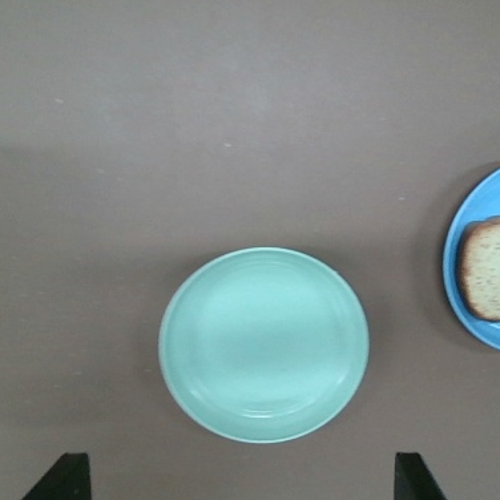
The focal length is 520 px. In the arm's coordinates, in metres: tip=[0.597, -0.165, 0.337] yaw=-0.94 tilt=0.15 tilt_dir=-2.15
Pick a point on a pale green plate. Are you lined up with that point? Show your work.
Pale green plate: at (263, 343)
Spot straight below the gripper: (248, 257)
Gap right in the picture: about 0.013 m
Gap up in the picture: about -0.090 m
Picture right, in the arm's axes = (cos(yaw), sin(yaw)) = (cos(-0.94), sin(-0.94)) = (0.590, -0.808)
Picture up, in the arm's axes = (-sin(yaw), cos(yaw)) = (0.808, 0.590)
Move = gap right * picture right + gap up * picture up = 0.013 * (0.590, -0.808) + (-0.090) * (0.808, 0.590) = (-0.065, -0.064) m
Goal = tip + move = (0.597, -0.165) + (-0.065, -0.064) = (0.532, -0.229) m
Length of the move = sqrt((-0.065)^2 + (-0.064)^2) = 0.091 m
Lined up (within 0.02 m)? 0.091 >= 0.02, so no
